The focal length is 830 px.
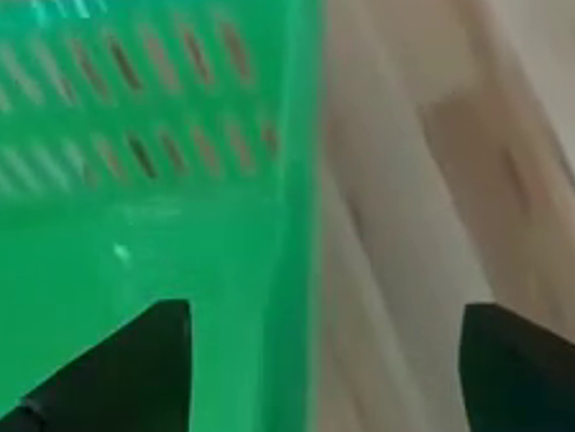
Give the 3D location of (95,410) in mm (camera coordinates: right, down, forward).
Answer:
(-17, 17, 73)

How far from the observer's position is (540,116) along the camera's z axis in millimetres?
282

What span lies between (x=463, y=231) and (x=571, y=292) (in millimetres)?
44

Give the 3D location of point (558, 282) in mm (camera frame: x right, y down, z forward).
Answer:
(90, 22, 277)

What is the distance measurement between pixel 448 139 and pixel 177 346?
8.98 inches

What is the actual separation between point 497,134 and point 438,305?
6.6cm

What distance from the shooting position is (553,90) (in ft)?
0.92

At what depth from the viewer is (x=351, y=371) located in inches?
13.07

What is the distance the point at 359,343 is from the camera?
0.33m

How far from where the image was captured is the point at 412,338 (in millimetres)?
314

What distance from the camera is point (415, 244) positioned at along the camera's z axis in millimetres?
314

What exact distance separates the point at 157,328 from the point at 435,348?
22.7 centimetres

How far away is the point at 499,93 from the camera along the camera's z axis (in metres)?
0.29

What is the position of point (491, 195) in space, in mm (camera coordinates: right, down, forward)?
(72, -7, 294)

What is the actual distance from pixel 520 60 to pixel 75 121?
6.41 inches

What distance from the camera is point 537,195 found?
282 millimetres

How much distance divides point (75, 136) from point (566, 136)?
163mm

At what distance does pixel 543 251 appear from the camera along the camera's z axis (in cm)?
28.2
